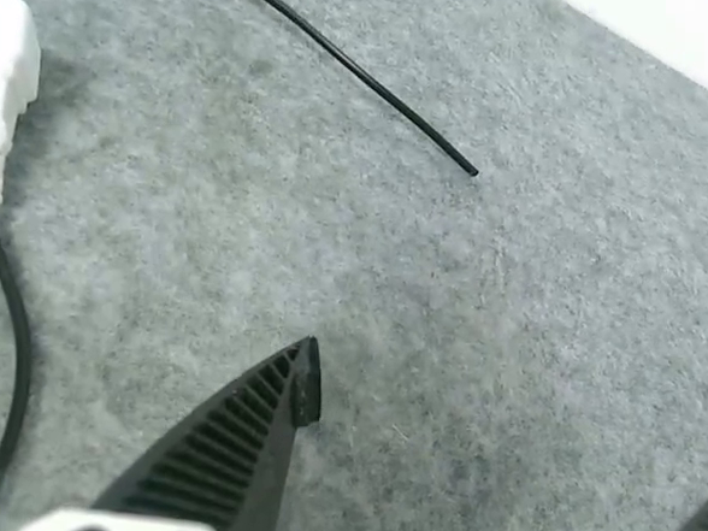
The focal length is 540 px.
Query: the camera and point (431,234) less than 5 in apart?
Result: no
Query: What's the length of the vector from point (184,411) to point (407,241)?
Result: roughly 4.0 in
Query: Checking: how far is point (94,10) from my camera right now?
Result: roughly 8.1 in
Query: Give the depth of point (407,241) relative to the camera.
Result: roughly 8.3 in
